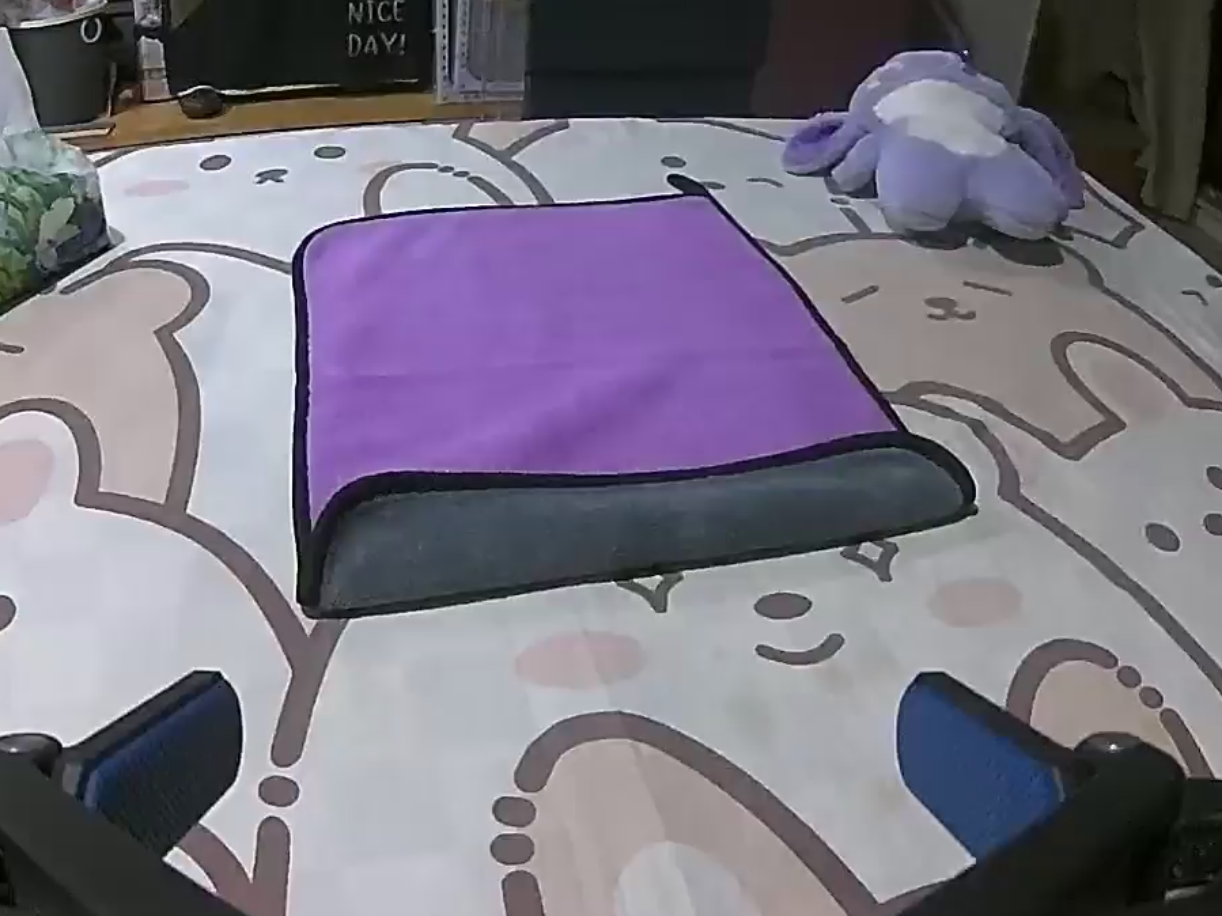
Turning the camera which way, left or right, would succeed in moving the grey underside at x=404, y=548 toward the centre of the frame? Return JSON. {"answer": "left"}
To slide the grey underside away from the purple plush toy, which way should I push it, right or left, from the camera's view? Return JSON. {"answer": "left"}
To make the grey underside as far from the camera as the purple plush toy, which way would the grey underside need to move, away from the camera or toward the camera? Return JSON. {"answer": "away from the camera"}
